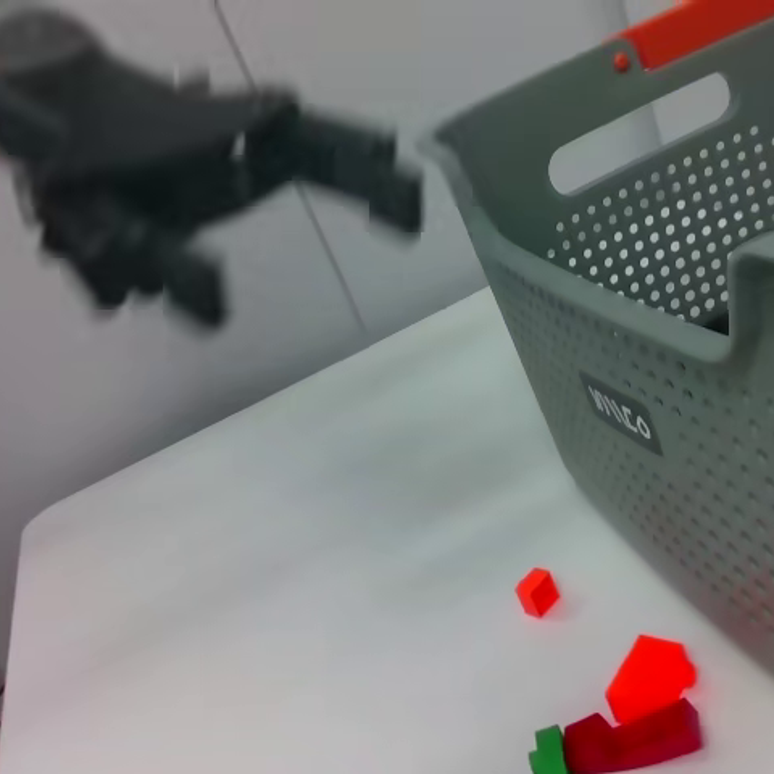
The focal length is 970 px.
Quick check: width of the block seen at column 657, row 673?
=> Around 3.2 centimeters
